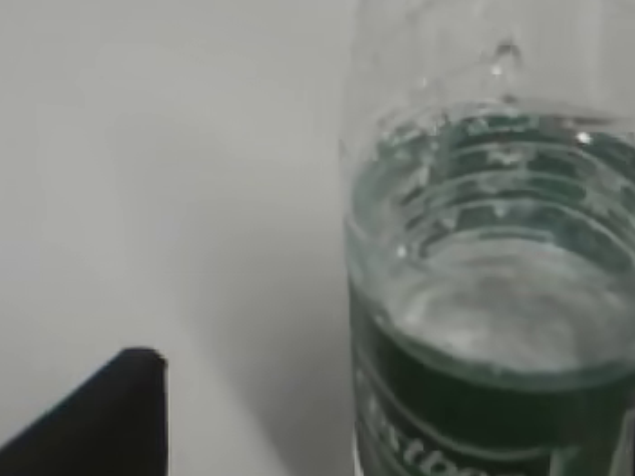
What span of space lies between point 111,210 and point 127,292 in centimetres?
3.5

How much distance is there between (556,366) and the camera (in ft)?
0.411

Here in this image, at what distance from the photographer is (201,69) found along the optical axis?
0.332 m

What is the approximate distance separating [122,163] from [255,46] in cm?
8.5

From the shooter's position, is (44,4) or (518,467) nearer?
(518,467)

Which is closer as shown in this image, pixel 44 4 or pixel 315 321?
pixel 315 321

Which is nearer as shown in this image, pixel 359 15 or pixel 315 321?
pixel 315 321

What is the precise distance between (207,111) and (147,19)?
7.0 cm

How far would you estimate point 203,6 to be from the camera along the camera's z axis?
1.207 feet

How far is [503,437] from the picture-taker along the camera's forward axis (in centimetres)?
12.9

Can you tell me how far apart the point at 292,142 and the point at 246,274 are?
6.3cm

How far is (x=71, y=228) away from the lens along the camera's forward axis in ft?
0.877

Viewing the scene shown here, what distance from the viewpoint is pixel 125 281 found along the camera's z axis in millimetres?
252

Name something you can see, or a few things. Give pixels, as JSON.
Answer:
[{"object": "bottle", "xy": [540, 301]}]

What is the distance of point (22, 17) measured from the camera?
0.356m

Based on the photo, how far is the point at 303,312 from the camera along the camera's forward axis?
0.801 feet

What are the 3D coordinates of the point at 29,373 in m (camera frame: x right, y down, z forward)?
(-0.070, 0.033, 0.230)

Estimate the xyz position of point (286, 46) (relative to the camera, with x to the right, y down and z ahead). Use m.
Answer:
(-0.012, -0.075, 0.347)
